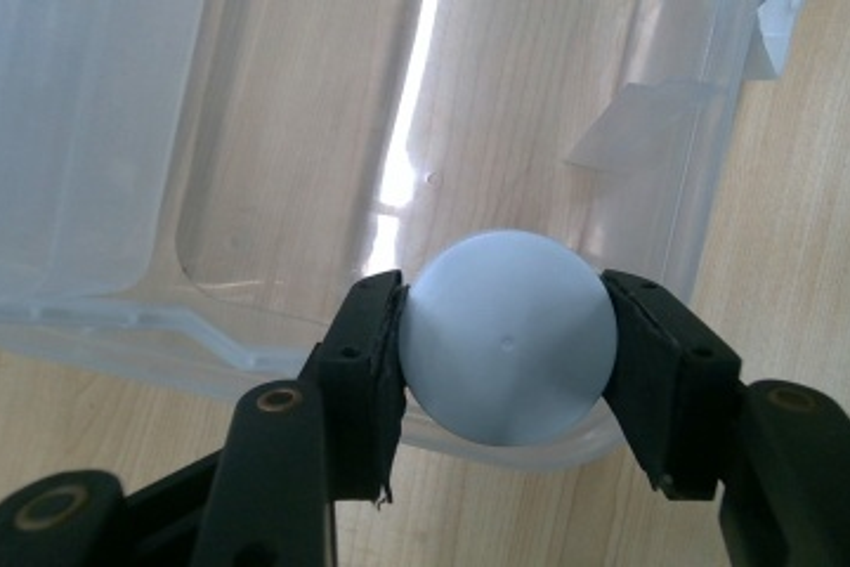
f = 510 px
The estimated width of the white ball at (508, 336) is 0.036 m.
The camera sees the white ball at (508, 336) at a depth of 0.081 m.
